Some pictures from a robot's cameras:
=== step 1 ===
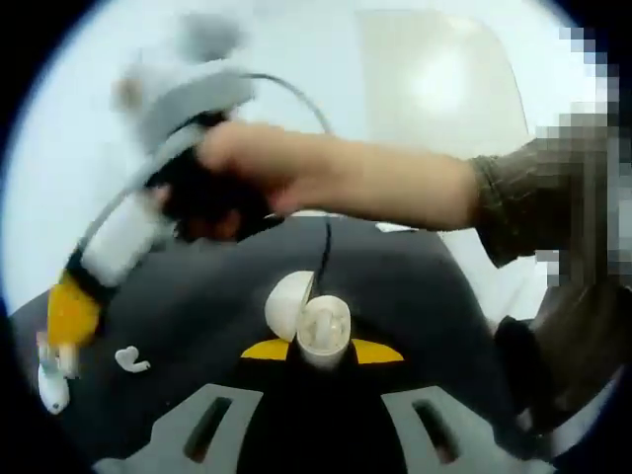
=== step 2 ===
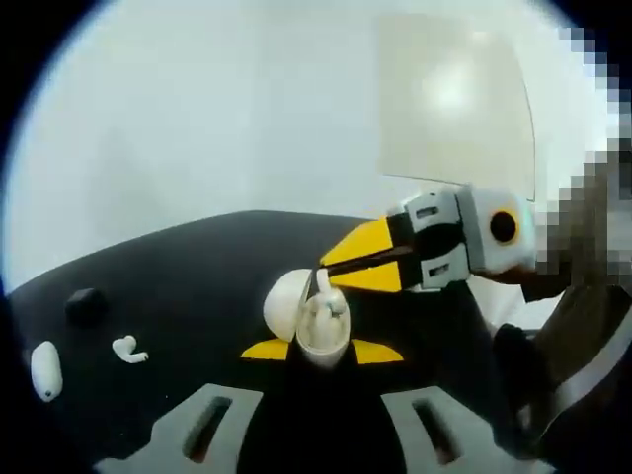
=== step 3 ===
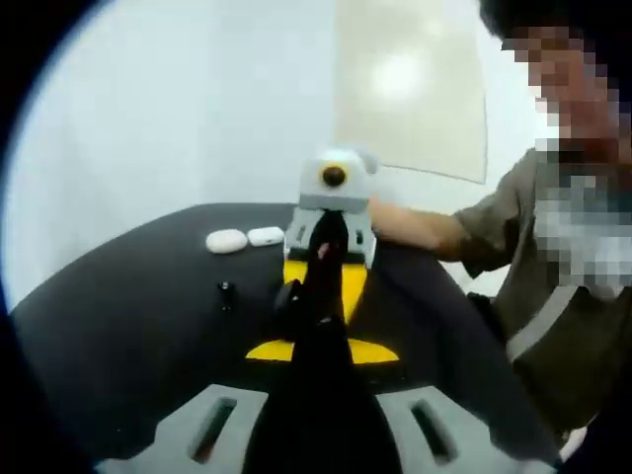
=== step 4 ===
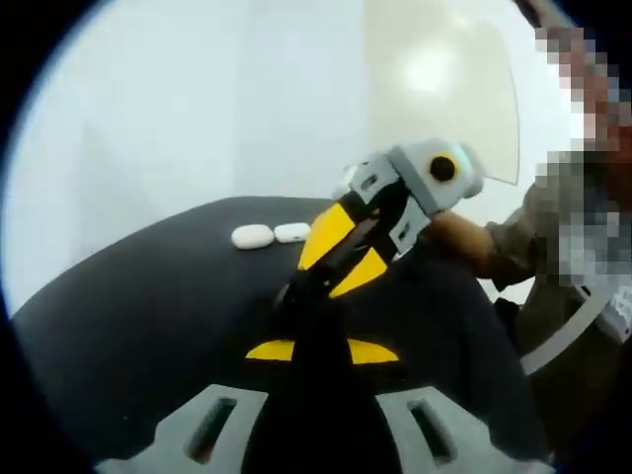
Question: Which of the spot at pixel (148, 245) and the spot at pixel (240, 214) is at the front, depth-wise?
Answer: spot at pixel (148, 245)

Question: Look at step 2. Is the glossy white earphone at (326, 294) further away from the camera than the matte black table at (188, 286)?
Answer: No.

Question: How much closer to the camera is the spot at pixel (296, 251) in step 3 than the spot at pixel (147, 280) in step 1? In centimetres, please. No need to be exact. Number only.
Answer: 4

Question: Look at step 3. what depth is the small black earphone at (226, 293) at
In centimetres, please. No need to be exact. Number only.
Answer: 18

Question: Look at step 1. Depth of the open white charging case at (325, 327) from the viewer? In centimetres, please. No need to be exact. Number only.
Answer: 10

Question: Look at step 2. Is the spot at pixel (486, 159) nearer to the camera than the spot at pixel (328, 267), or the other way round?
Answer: spot at pixel (328, 267)

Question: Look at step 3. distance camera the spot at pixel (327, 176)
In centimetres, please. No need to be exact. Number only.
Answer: 21

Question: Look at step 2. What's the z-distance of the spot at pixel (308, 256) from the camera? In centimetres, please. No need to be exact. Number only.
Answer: 31

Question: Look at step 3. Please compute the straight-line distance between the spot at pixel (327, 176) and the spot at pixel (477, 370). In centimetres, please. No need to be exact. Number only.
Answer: 22

